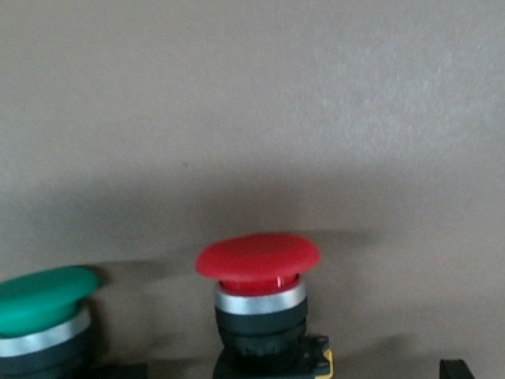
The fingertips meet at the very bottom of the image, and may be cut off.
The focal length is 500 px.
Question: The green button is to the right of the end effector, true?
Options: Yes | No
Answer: No

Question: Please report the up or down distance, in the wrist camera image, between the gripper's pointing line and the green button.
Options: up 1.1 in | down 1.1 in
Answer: up 1.1 in

